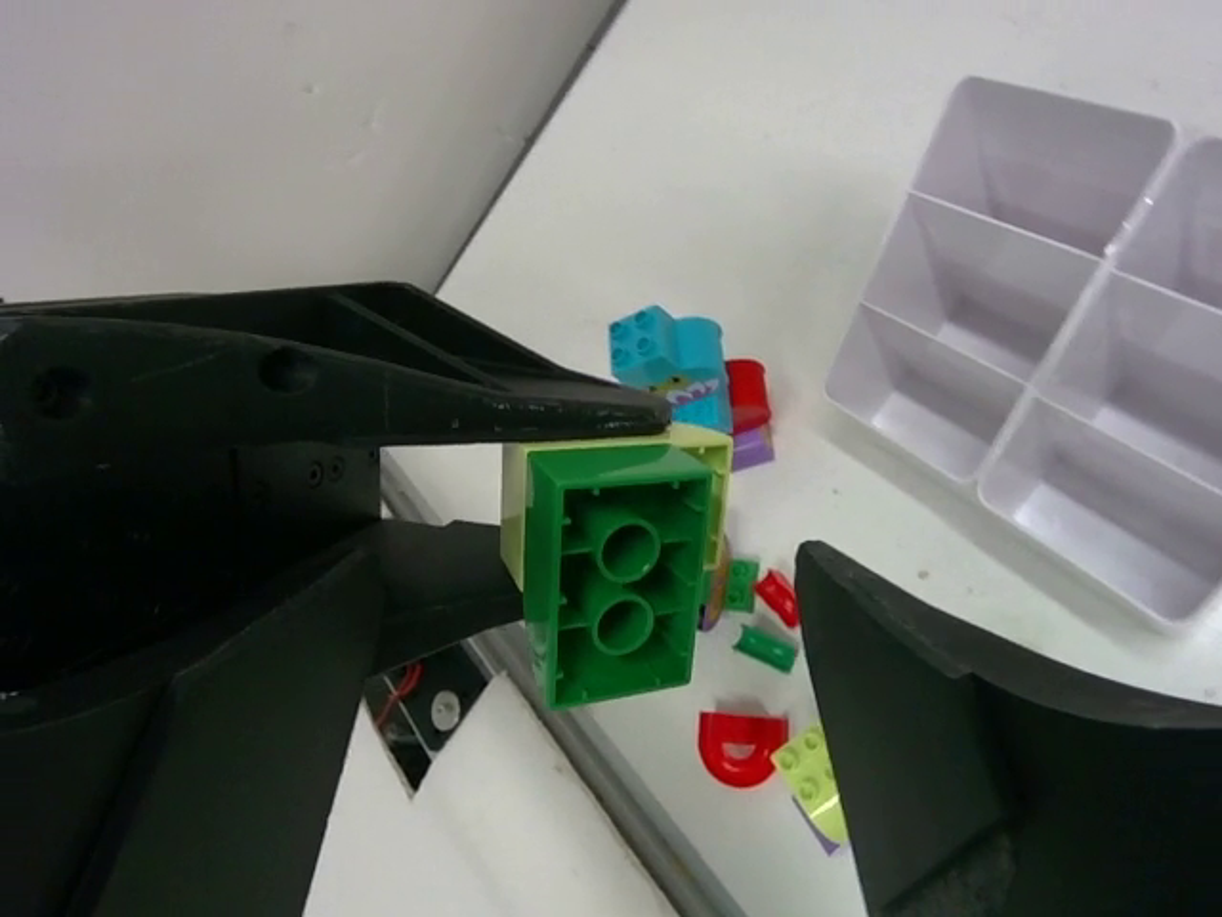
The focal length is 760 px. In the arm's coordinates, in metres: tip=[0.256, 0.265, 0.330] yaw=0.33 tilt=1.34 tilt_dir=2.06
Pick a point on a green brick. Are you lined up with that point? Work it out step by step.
Green brick: pixel (617, 514)
Spot straight below the gripper: (588, 561)
Gap right in the picture ≈ 0.008 m
Gap up in the picture ≈ 0.007 m
Picture right, in the arm's axes = (cos(yaw), sin(yaw)) = (cos(0.33), sin(0.33)) = (0.946, 0.324)
Picture up, in the arm's axes = (-sin(yaw), cos(yaw)) = (-0.324, 0.946)
Move = gap right × picture right + gap up × picture up = 0.008 × (0.946, 0.324) + 0.007 × (-0.324, 0.946) = (0.005, 0.009) m
New position = tip + move = (0.256, 0.265) + (0.005, 0.009) = (0.261, 0.274) m
Length of the move = √(0.005² + 0.009²) = 0.010 m
Lined up (within 0.02 m)? 0.010 < 0.02, so yes
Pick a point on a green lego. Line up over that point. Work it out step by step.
Green lego: pixel (745, 572)
Spot straight below the gripper: (588, 561)
Gap right in the picture ≈ -0.101 m (measured in the arm's xy plane; from this camera angle, the point appears right of the landing spot)
Gap up in the picture ≈ 0.083 m
Picture right, in the arm's axes = (cos(yaw), sin(yaw)) = (cos(0.33), sin(0.33)) = (0.946, 0.324)
Picture up, in the arm's axes = (-sin(yaw), cos(yaw)) = (-0.324, 0.946)
Move = gap right × picture right + gap up × picture up = -0.101 × (0.946, 0.324) + 0.083 × (-0.324, 0.946) = (-0.122, 0.046) m
New position = tip + move = (0.256, 0.265) + (-0.122, 0.046) = (0.134, 0.311) m
Length of the move = √((-0.122)² + 0.046²) = 0.130 m
Already lined up (within 0.02 m)? 0.130 ≥ 0.02, so no
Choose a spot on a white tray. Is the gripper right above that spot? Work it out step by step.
White tray: pixel (978, 297)
Spot straight below the gripper: (588, 561)
Gap right in the picture ≈ 0.060 m
Gap up in the picture ≈ 0.205 m
Picture right, in the arm's axes = (cos(yaw), sin(yaw)) = (cos(0.33), sin(0.33)) = (0.946, 0.324)
Picture up, in the arm's axes = (-sin(yaw), cos(yaw)) = (-0.324, 0.946)
Move = gap right × picture right + gap up × picture up = 0.060 × (0.946, 0.324) + 0.205 × (-0.324, 0.946) = (-0.010, 0.213) m
New position = tip + move = (0.256, 0.265) + (-0.010, 0.213) = (0.246, 0.478) m
Length of the move = √((-0.010)² + 0.213²) = 0.213 m
Lined up (within 0.02 m)? 0.213 ≥ 0.02, so no
